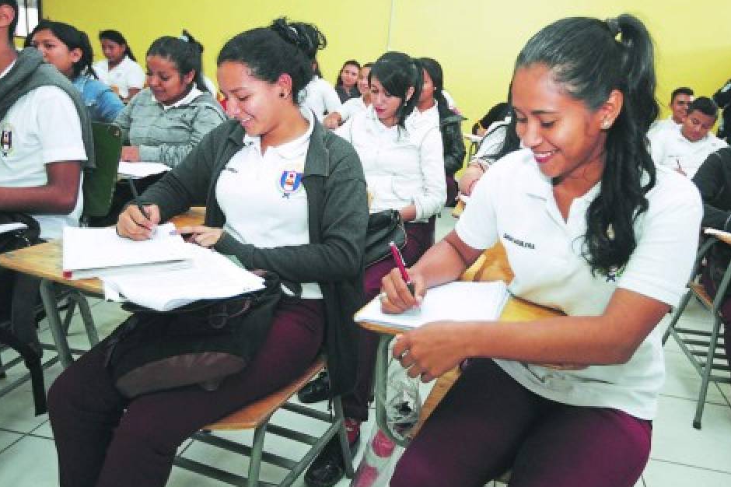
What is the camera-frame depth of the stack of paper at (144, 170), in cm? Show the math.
Opposite edges: (117, 170), (170, 170)
Physical size across the view ≈ 21.0 cm
Apparent size = 170 - 117 = 53 px
Focal length ≈ 520 px
Depth = focal length · physical size / apparent size = 520 · 21.0 / 53 = 206.0 cm
